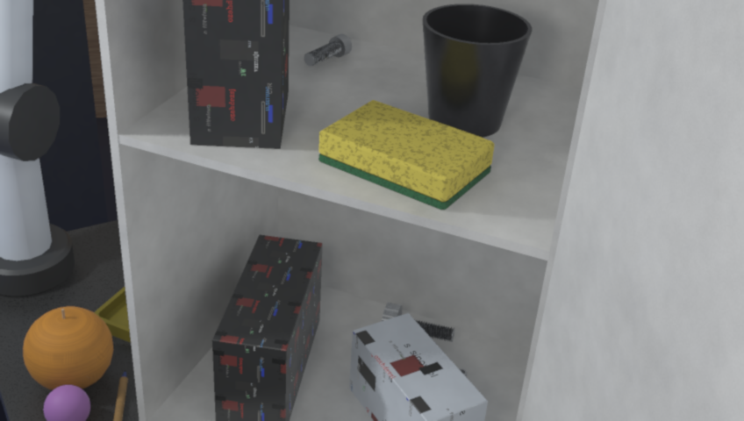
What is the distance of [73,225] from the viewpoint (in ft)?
7.215

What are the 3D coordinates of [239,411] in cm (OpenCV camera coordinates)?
(-11.9, 18.0, 83.2)

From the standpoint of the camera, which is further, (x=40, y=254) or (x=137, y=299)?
(x=40, y=254)

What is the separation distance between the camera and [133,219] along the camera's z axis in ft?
2.407

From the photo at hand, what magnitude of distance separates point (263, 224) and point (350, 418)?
0.759 feet

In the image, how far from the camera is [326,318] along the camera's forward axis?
981mm

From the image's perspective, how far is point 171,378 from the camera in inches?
34.09

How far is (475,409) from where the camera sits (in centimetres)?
78.4

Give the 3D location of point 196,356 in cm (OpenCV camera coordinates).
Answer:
(-17.0, 14.2, 90.5)

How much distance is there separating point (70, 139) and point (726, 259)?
190.0 centimetres

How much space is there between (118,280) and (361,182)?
47.9 centimetres

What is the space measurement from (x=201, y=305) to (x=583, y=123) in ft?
1.552

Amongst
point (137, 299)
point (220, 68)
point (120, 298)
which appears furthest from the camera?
point (120, 298)

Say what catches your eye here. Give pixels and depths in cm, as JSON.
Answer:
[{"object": "sponge", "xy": [406, 153], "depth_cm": 63.2}, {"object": "ball", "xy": [67, 404], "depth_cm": 81.6}]

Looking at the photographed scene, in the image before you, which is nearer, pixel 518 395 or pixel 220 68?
pixel 220 68

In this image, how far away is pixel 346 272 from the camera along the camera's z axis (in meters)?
1.006

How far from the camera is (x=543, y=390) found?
24.19 inches

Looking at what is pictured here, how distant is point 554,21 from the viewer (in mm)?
782
